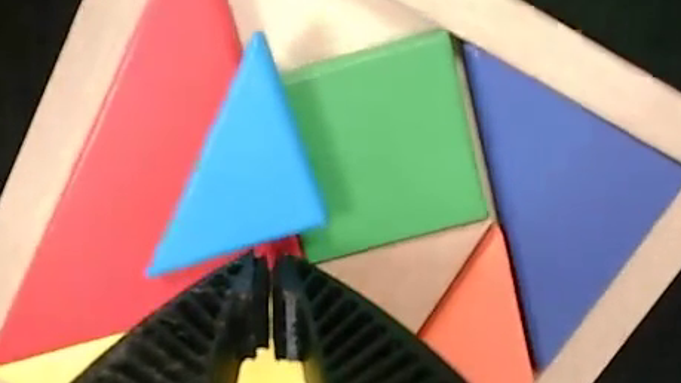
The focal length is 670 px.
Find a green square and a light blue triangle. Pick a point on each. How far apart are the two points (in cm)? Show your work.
Green square: at (385, 125), depth ≈ 12.6 cm
Light blue triangle: at (252, 192), depth ≈ 12.4 cm
Gap in the image plane ≈ 2.8 cm
Depth gap = 12.6 - 12.4 = 0.2 cm
Straight-line distance = √(gap in the image plane² + depth gap²) = √(2.8² + 0.2²) = 2.8 cm
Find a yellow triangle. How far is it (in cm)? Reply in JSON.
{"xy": [42, 374], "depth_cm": 14.1}
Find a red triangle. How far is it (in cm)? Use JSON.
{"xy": [85, 291], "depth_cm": 13.5}
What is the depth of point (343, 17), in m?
0.125
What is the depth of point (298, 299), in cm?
11.6
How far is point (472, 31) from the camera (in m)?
0.125
